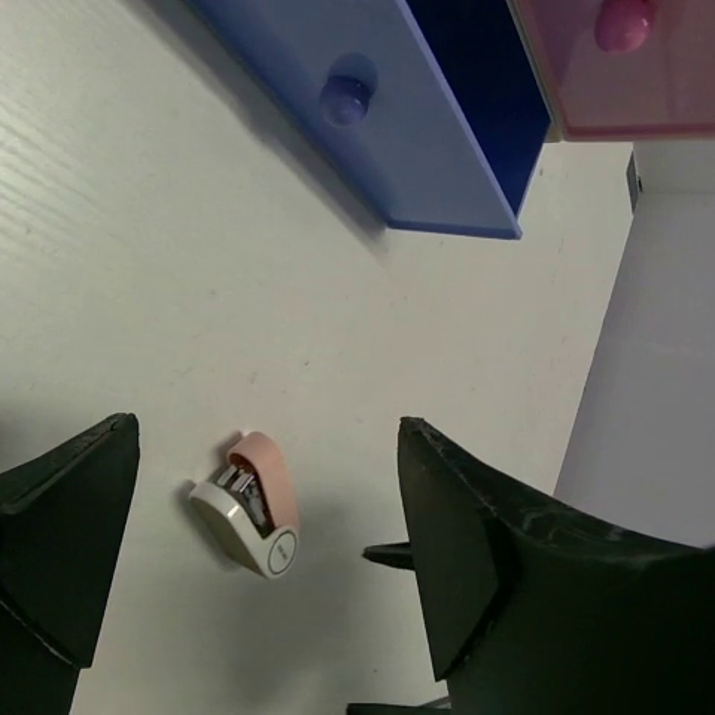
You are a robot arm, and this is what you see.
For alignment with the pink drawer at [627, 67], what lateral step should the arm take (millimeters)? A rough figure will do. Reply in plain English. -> Approximately 143 millimeters right.
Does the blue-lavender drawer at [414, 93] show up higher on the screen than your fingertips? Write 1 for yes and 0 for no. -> 1.
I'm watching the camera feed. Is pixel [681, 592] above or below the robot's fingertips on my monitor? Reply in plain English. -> Pixel [681, 592] appears below the robot's fingertips in the photo.
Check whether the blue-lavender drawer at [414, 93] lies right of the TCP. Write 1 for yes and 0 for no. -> 1
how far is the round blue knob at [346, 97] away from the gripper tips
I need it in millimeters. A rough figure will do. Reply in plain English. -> It's 139 millimeters.
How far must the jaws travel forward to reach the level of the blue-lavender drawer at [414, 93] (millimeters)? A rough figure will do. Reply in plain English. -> About 129 millimeters.
